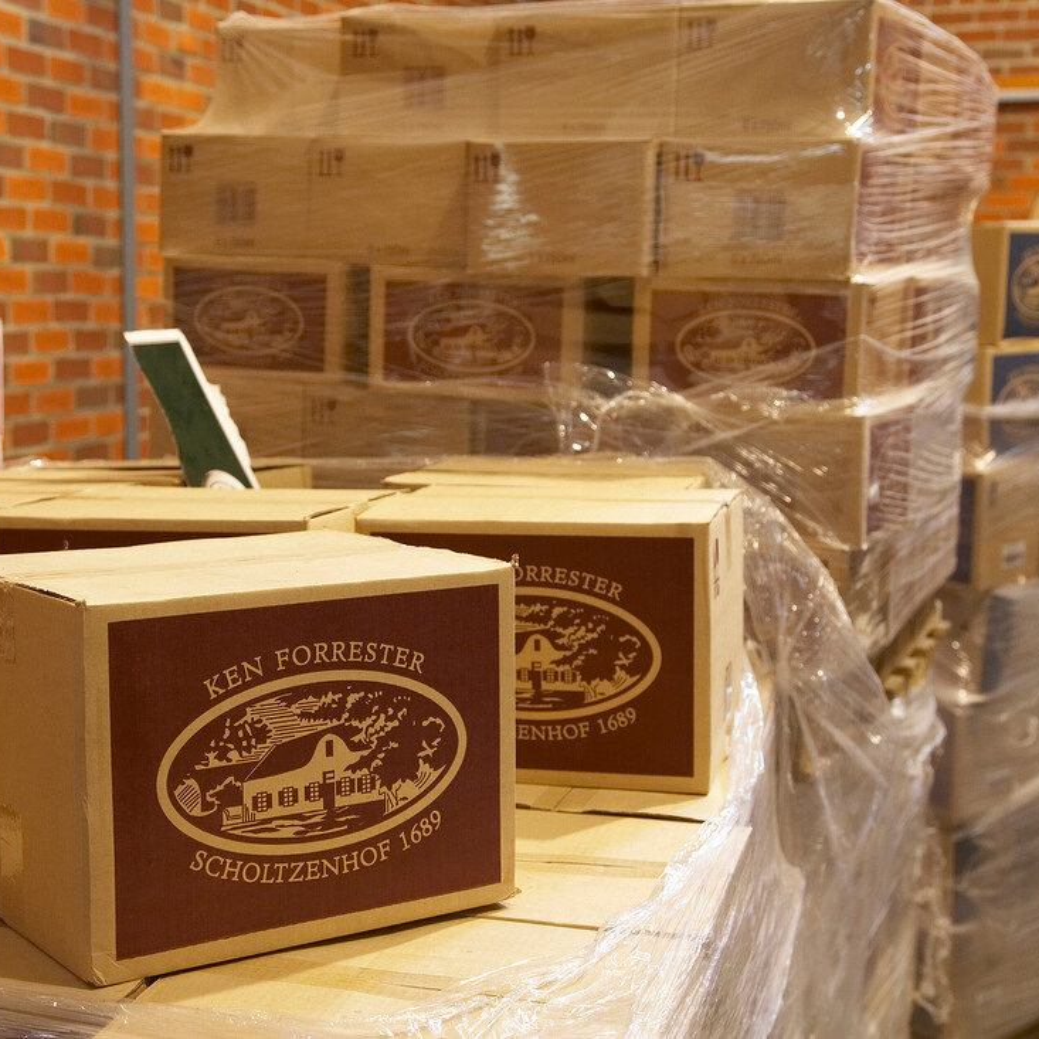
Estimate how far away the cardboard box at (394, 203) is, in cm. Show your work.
Edges: (307, 203), (465, 203)
Actual span ≈ 22.7 cm
Span in the image = 465 − 307 = 158 px
Focal length ≈ 1520 px
Depth = focal length × actual span ÷ span in the image = 1520 × 22.7 ÷ 158 = 218.4 cm
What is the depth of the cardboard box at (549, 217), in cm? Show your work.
Edges: (466, 211), (653, 211)
Actual span ≈ 26.2 cm
Span in the image = 653 − 466 = 187 px
Depth = focal length × actual span ÷ span in the image = 1520 × 26.2 ÷ 187 = 213.0 cm
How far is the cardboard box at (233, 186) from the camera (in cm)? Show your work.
Edges: (160, 193), (307, 193)
Actual span ≈ 22.1 cm
Span in the image = 307 − 160 = 147 px
Depth = focal length × actual span ÷ span in the image = 1520 × 22.1 ÷ 147 = 228.5 cm
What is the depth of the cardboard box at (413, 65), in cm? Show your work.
Edges: (337, 86), (492, 86)
Actual span ≈ 23.4 cm
Span in the image = 492 − 337 = 155 px
Depth = focal length × actual span ÷ span in the image = 1520 × 23.4 ÷ 155 = 229.5 cm
